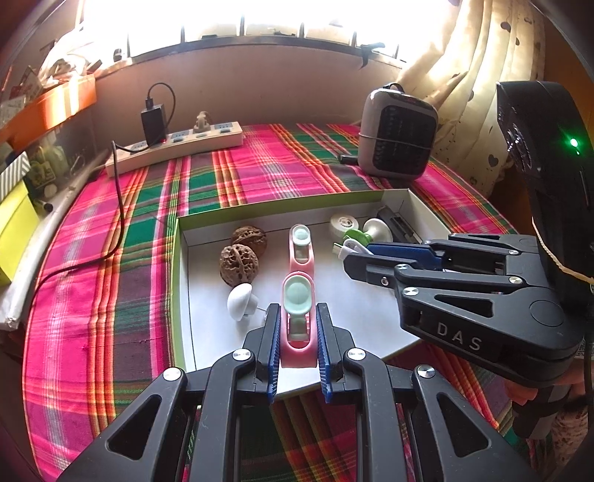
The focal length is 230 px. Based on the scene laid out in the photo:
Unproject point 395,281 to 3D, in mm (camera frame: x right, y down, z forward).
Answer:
(53, 16, 114)

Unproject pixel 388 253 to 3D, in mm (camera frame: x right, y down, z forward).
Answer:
(64, 1, 151)

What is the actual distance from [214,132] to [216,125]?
45 millimetres

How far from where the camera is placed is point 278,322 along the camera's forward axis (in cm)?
10.1

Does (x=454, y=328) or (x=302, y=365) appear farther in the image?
(x=302, y=365)

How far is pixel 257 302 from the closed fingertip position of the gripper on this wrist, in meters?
0.03

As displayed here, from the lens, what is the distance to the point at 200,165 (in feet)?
0.98

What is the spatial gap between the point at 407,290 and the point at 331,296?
86 mm

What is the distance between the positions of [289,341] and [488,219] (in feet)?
1.30

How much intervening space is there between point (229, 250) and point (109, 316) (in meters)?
0.12

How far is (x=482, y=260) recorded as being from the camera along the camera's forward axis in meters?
0.11

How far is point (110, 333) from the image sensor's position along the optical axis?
0.13 metres

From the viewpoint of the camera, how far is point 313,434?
10.5cm

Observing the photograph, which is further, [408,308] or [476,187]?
[476,187]

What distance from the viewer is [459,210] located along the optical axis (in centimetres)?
28.7

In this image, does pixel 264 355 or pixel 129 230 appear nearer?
pixel 264 355

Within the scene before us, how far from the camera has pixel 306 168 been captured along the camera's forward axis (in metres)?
0.31

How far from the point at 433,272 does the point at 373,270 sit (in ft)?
0.13

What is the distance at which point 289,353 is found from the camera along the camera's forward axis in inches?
3.81

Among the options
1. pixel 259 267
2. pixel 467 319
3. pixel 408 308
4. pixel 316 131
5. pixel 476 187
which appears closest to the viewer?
pixel 467 319

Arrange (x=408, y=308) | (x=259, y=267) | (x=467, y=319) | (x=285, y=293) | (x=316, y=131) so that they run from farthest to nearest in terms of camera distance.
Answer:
1. (x=316, y=131)
2. (x=259, y=267)
3. (x=285, y=293)
4. (x=408, y=308)
5. (x=467, y=319)

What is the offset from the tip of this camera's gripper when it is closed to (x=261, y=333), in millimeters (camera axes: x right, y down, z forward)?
(-15, 0, -37)

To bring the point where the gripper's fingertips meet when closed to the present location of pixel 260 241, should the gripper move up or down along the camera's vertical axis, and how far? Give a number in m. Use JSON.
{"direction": "up", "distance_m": 0.043}

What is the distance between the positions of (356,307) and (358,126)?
0.51m

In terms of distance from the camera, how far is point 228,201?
24.0 cm

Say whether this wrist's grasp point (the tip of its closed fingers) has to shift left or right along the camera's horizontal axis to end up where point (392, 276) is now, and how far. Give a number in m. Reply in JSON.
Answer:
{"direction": "right", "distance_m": 0.052}

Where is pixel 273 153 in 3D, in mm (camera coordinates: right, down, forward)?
(-38, -156, 337)
